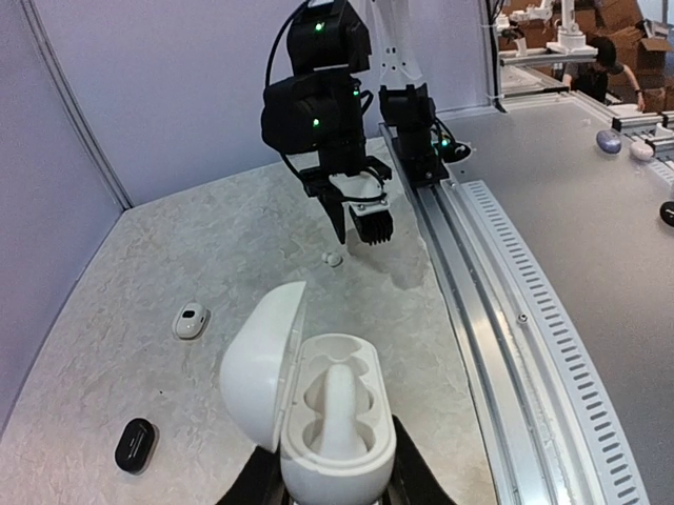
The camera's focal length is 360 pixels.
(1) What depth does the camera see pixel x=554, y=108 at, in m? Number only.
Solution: 0.701
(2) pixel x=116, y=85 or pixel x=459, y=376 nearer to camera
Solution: pixel x=459, y=376
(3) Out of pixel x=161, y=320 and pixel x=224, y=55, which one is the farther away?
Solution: pixel x=224, y=55
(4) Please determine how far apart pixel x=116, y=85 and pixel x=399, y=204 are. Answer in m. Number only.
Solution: 0.733
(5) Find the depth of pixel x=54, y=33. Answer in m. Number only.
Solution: 0.593
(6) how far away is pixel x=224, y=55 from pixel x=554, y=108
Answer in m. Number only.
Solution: 0.773
